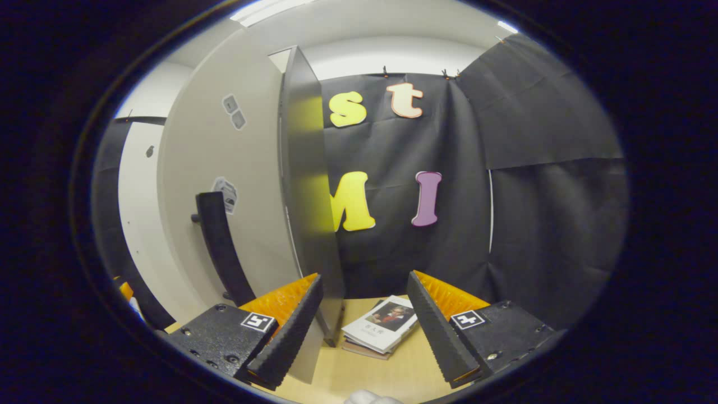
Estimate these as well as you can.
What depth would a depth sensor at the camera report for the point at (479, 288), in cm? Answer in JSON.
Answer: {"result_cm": 77.4}
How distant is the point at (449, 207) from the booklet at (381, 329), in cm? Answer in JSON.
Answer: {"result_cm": 66.9}
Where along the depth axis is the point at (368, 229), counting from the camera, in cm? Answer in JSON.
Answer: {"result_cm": 85.9}
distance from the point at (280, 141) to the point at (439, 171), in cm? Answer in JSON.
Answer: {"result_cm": 72.2}
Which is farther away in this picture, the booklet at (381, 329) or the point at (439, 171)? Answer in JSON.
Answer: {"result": "point at (439, 171)"}
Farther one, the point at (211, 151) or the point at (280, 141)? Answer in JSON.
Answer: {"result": "point at (280, 141)"}
